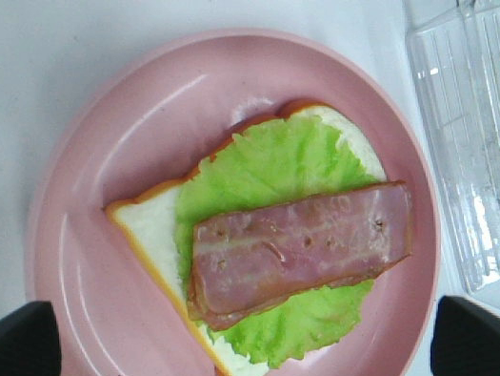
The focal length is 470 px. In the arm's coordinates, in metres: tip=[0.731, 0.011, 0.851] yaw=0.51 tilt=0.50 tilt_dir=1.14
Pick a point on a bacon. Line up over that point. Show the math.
Bacon: pixel (259, 257)
Where the gripper would land: (156, 264)
Gap right in the picture: about 0.046 m
Gap up in the picture: about 0.002 m
Picture right, in the arm's axes = (cos(yaw), sin(yaw)) = (cos(0.51), sin(0.51)) = (0.873, 0.488)
Picture up, in the arm's axes = (-sin(yaw), cos(yaw)) = (-0.488, 0.873)
Move = gap right * picture right + gap up * picture up = 0.046 * (0.873, 0.488) + 0.002 * (-0.488, 0.873) = (0.039, 0.024) m
New position = tip + move = (0.731, 0.011) + (0.039, 0.024) = (0.770, 0.035) m
Distance to move = sqrt(0.039^2 + 0.024^2) = 0.046 m
Lined up before the move (within 0.02 m)? 0.046 >= 0.02, so no
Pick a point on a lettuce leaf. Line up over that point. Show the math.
Lettuce leaf: pixel (280, 161)
Where the gripper would land: (156, 264)
Gap right in the picture: about 0.058 m
Gap up in the picture: about 0.046 m
Picture right, in the arm's axes = (cos(yaw), sin(yaw)) = (cos(0.51), sin(0.51)) = (0.873, 0.488)
Picture up, in the arm's axes = (-sin(yaw), cos(yaw)) = (-0.488, 0.873)
Move = gap right * picture right + gap up * picture up = 0.058 * (0.873, 0.488) + 0.046 * (-0.488, 0.873) = (0.028, 0.068) m
New position = tip + move = (0.731, 0.011) + (0.028, 0.068) = (0.759, 0.079) m
Distance to move = sqrt(0.028^2 + 0.068^2) = 0.074 m
Lined up before the move (within 0.02 m)? 0.074 >= 0.02, so no
